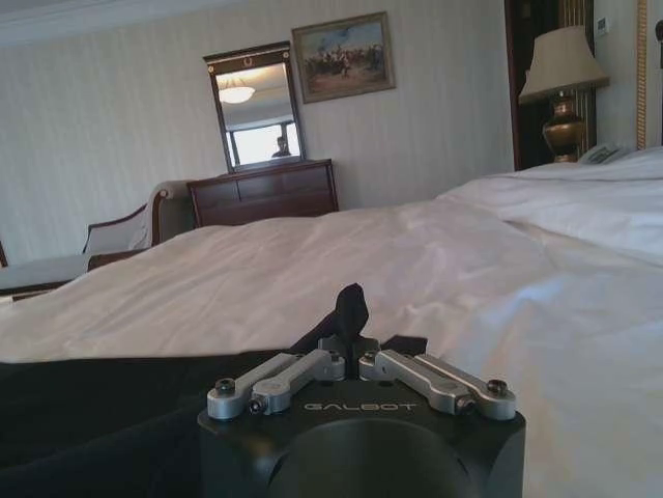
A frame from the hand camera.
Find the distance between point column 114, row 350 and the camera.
About 19.8 inches.
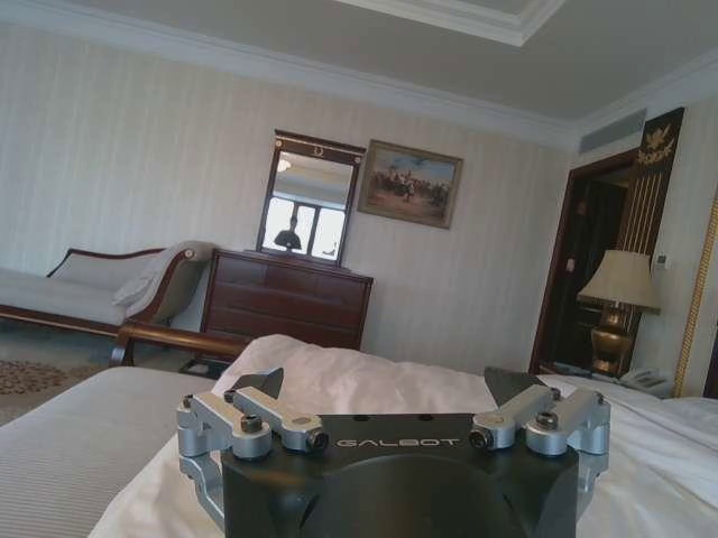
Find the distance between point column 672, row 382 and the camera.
About 86.7 inches.
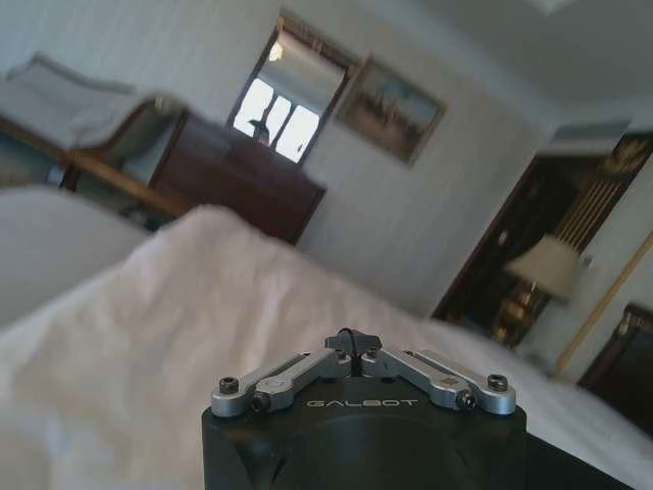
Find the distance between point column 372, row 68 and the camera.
About 130.4 inches.
